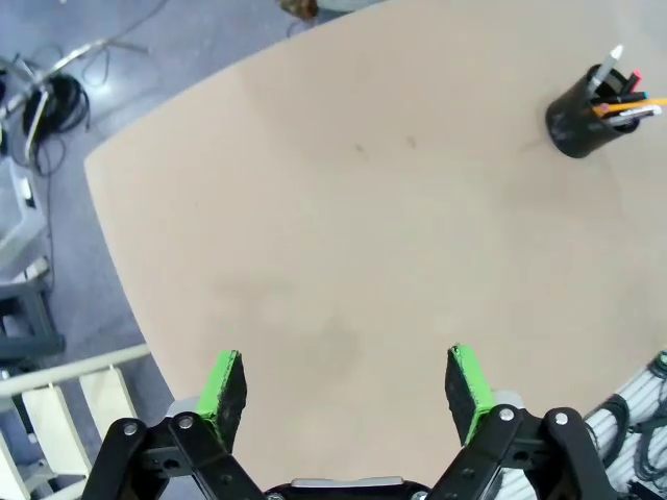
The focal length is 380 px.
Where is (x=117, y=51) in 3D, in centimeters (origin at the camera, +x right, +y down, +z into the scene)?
(-98.2, -92.7, 134.3)

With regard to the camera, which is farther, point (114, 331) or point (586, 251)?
point (114, 331)

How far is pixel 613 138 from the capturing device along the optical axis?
30.8cm

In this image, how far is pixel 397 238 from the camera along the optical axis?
0.392 m

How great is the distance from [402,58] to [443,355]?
1.121 feet

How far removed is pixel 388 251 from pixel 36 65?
2149mm

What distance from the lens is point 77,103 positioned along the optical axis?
1.331 m

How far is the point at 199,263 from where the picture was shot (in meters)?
0.399

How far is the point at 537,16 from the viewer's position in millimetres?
396

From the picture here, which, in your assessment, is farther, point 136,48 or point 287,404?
point 136,48

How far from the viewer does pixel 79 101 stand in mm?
1334

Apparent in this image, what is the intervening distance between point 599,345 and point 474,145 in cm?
28.9

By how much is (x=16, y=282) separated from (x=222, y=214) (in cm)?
157.0

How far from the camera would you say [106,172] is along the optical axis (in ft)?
1.341

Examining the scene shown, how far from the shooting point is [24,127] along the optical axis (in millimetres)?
1300

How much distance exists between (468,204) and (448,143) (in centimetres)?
7.2

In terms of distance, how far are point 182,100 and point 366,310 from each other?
328mm

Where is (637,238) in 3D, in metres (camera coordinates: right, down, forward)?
(0.395, -0.022, 0.377)

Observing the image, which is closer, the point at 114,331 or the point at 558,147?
the point at 558,147

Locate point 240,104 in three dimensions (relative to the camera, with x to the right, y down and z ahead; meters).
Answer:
(-0.107, -0.174, 0.405)

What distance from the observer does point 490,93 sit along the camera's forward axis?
1.293 ft
